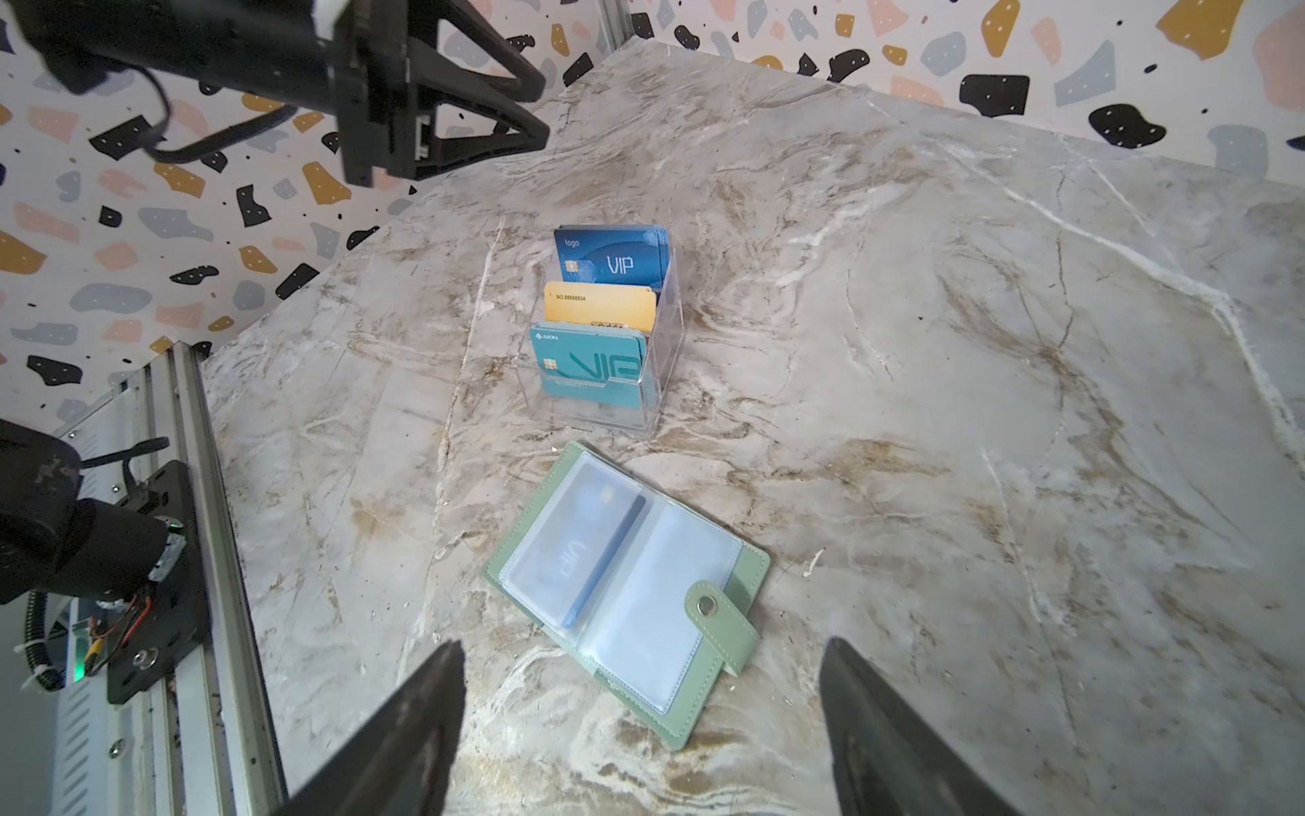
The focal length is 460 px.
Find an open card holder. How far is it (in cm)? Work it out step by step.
Position in the image: (622, 579)
Edges: (521, 514), (744, 666)
Span in the image = sqrt((744 - 521)^2 + (666 - 514)^2) = 270 px
Physical span ≈ 16.5 cm
Distance = focal length * physical span / span in the image = 460 * 16.5 / 270 = 28.1 cm
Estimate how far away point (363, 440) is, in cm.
40.0
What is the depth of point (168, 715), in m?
0.318
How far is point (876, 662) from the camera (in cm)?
22.9
